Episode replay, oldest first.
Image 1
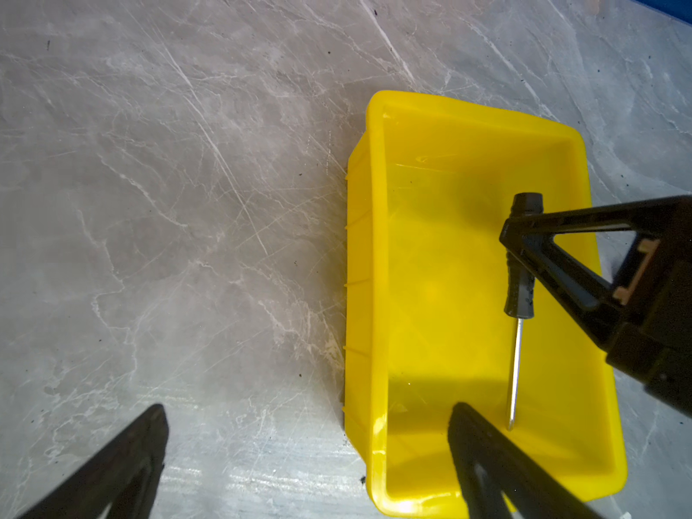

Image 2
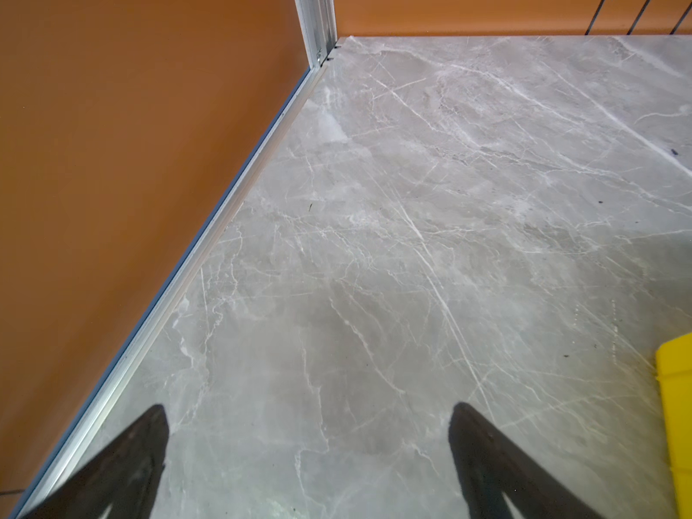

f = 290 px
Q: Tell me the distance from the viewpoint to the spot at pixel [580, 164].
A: Roughly 27.0 centimeters from the viewpoint.
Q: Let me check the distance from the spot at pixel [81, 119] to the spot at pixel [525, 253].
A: Looks like 36.4 centimeters.
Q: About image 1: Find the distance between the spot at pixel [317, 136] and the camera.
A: Somewhere near 26.1 centimeters.
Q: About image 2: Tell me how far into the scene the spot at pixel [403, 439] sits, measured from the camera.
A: About 19.0 centimeters.
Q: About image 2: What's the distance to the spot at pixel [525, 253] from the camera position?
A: 23.8 centimeters, roughly.
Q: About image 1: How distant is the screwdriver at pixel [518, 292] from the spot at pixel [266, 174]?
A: Approximately 20.4 centimeters.
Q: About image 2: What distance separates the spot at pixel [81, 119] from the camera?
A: I'd estimate 21.2 centimeters.
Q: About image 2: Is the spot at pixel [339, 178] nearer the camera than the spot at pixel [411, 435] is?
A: no
